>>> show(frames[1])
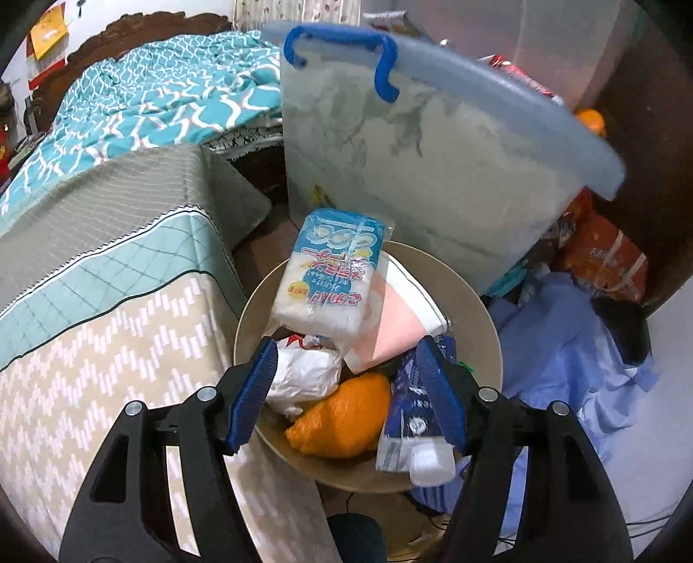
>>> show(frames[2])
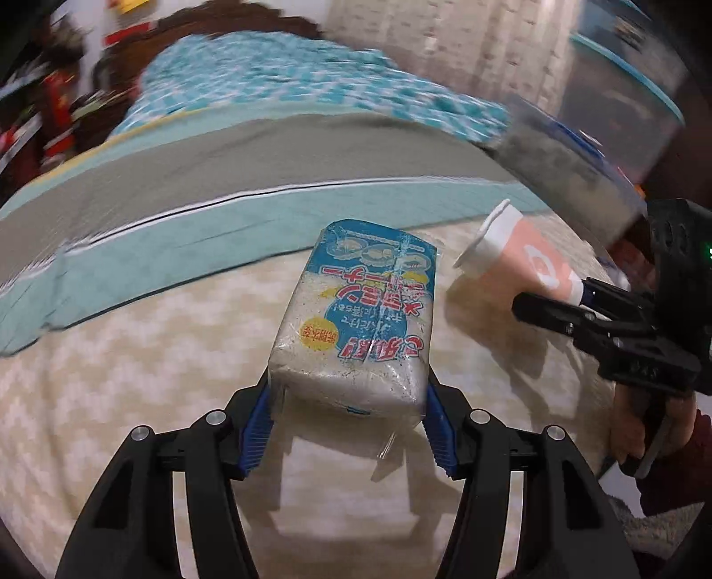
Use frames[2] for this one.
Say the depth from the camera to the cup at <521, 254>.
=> roughly 13.5 cm
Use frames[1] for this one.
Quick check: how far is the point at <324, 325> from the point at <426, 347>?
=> roughly 9.0 cm
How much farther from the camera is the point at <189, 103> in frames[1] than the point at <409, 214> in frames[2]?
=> 19.0 cm
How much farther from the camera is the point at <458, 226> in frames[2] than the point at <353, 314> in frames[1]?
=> 8.2 cm
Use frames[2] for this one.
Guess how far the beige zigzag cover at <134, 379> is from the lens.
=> roughly 11.2 cm
